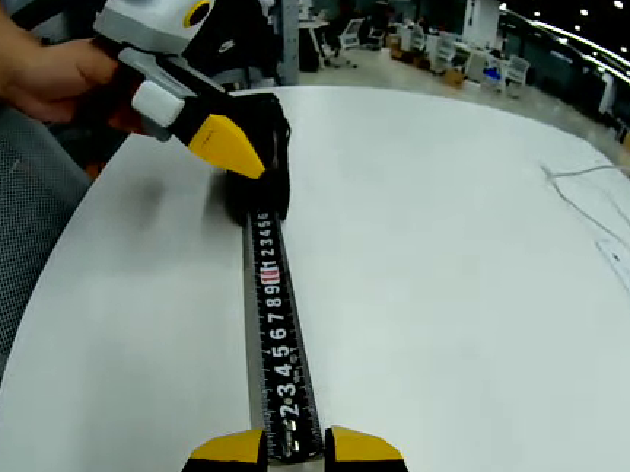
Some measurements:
The z-distance from the camera to the spot at (277, 303) is 6 in.
The spot at (277, 303) and the spot at (483, 238) are 7 in apart.
For the spot at (216, 350) versus the spot at (247, 443), closer to the camera is the spot at (247, 443).
The estimated depth of the spot at (457, 411) from the camera is 5 in.
Comparing the spot at (483, 238) with the spot at (184, 347), the nearer to the camera is the spot at (184, 347).
The z-distance from the camera to the spot at (509, 276) is 8 in.
